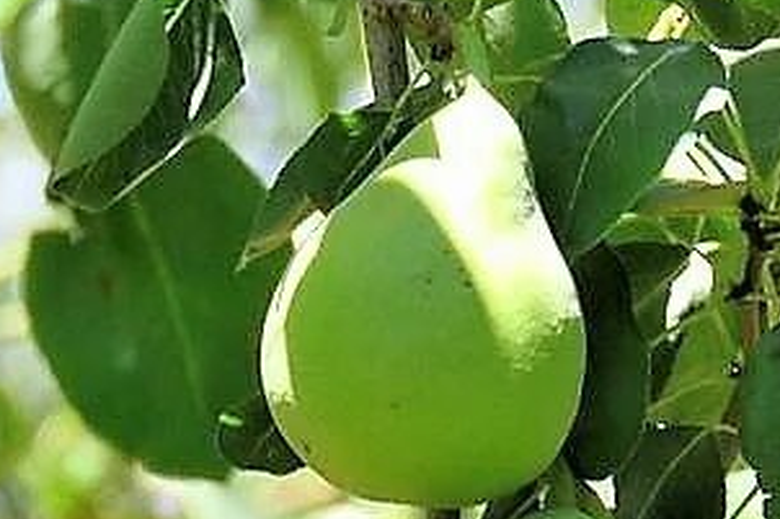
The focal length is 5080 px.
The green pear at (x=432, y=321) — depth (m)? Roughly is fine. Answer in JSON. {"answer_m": 0.94}
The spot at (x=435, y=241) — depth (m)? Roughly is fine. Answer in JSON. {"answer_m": 0.94}
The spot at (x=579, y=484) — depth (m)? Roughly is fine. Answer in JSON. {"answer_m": 0.99}
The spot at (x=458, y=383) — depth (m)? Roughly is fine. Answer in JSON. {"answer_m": 0.94}
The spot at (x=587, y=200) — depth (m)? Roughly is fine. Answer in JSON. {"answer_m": 0.99}
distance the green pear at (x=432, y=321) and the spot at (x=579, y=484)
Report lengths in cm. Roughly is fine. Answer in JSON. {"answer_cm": 7}
